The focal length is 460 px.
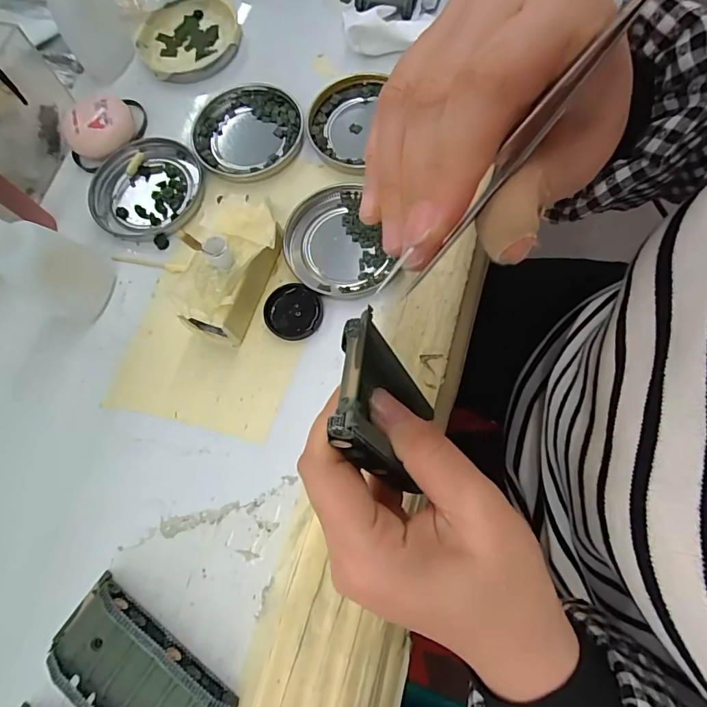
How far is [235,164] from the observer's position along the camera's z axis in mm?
326

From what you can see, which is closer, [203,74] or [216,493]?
[216,493]

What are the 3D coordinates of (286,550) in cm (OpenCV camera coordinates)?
(-3.6, 10.6, 24.6)

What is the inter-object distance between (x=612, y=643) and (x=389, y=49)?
0.388 m

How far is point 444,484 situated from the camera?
0.169 meters

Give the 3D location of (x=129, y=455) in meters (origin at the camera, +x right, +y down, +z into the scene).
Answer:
(-0.133, 0.060, 0.270)

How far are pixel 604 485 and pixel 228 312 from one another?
0.206m

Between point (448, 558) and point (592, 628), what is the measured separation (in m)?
0.097

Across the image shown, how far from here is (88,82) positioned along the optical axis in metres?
0.363

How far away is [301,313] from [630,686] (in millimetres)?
233

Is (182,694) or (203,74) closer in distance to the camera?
(182,694)

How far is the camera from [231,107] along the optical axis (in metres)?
0.340

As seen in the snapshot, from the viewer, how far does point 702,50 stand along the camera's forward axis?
0.170 meters

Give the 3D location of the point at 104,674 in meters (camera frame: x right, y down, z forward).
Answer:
(-0.123, 0.159, 0.226)

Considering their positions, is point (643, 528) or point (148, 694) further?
point (148, 694)

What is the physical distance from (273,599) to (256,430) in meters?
0.090

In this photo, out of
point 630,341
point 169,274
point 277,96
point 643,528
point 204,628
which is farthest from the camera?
point 277,96

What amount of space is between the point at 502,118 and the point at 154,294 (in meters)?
0.249

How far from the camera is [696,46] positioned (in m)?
0.170

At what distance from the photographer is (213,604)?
242 mm

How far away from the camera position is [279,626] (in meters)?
0.233

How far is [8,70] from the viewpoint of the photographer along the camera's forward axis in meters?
0.289

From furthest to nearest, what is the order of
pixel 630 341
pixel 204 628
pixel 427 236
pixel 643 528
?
pixel 204 628
pixel 630 341
pixel 643 528
pixel 427 236
